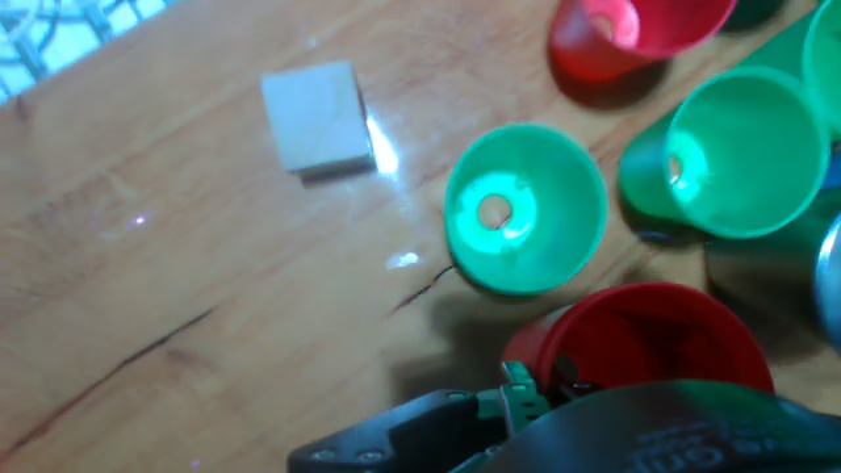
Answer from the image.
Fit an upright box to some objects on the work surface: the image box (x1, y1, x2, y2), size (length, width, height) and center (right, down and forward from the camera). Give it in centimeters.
green cup: [619, 67, 829, 239]; [7.7, 7.5, 9.2]; [15.2, -3.9, 32.2] cm
green cup: [444, 124, 607, 296]; [8.0, 7.4, 8.2]; [5.2, -1.4, 32.6] cm

